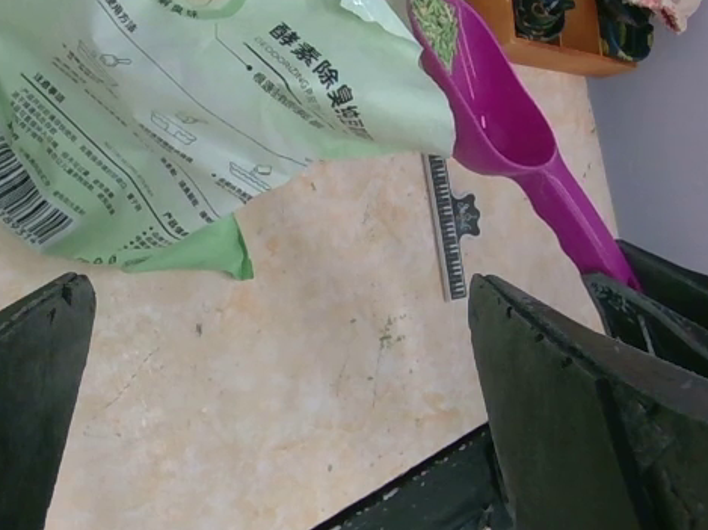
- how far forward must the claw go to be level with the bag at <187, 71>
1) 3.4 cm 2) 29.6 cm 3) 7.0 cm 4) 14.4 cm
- 4
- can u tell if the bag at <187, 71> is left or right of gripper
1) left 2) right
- 1
